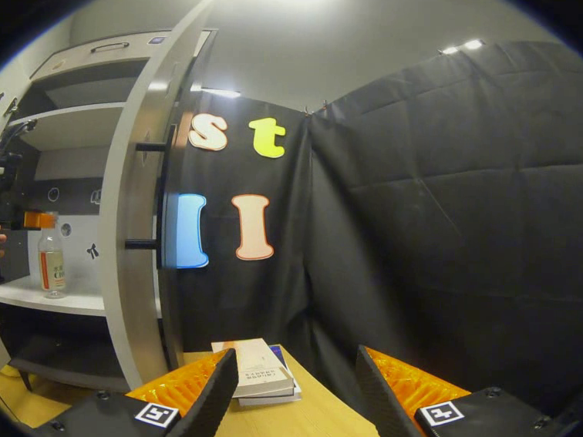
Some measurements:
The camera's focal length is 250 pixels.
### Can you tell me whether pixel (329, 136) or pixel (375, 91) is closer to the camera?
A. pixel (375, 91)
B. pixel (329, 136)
A. pixel (375, 91)

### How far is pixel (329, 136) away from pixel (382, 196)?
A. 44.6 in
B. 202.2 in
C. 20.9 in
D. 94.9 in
C. 20.9 in

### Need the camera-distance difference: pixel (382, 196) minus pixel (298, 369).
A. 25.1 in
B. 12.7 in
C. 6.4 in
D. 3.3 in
C. 6.4 in

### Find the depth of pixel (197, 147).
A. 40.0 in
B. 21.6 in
A. 40.0 in

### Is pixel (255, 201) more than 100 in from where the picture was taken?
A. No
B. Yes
A. No

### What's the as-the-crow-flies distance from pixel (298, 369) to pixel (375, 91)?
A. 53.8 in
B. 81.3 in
A. 53.8 in

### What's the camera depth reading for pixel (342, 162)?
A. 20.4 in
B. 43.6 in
B. 43.6 in

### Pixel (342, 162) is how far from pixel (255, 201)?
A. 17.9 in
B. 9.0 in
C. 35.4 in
A. 17.9 in

